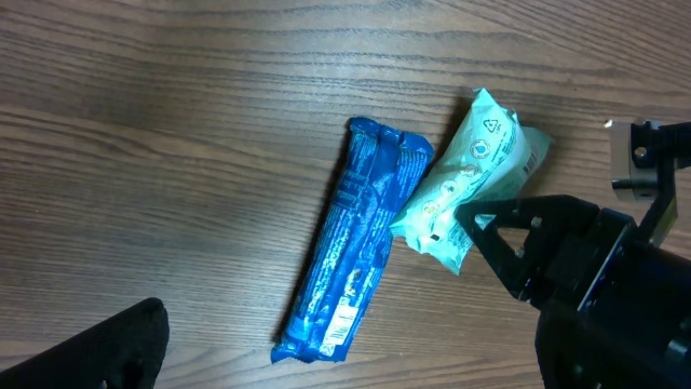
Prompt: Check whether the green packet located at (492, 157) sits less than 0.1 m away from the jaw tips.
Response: no

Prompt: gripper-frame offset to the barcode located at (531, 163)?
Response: right 0.136 m, down 0.020 m and forward 0.171 m

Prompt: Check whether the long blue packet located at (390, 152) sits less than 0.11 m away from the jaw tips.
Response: no

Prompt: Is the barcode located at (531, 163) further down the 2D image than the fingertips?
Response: no

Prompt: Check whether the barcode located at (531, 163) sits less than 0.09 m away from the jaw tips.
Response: no

